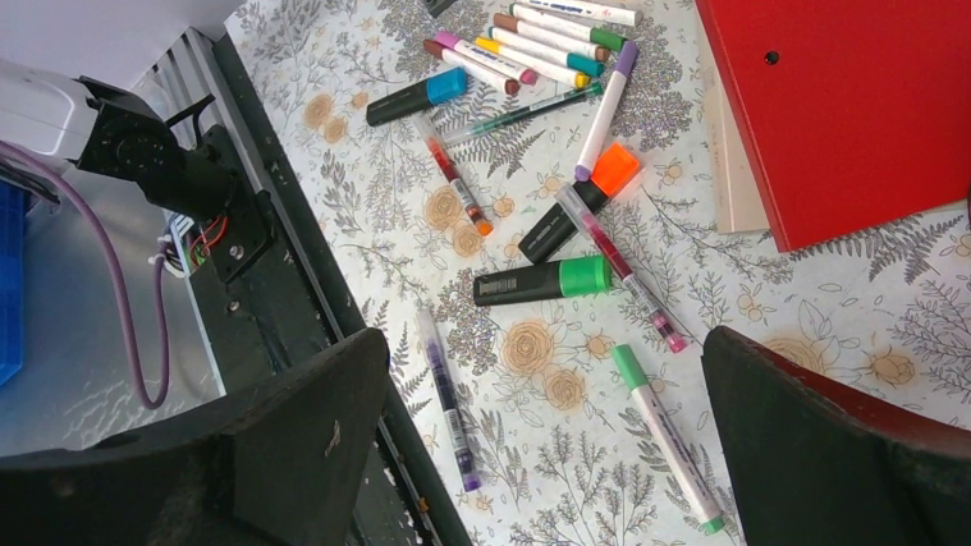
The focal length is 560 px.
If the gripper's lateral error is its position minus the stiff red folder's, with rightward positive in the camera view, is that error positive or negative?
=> negative
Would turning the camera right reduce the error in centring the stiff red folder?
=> yes
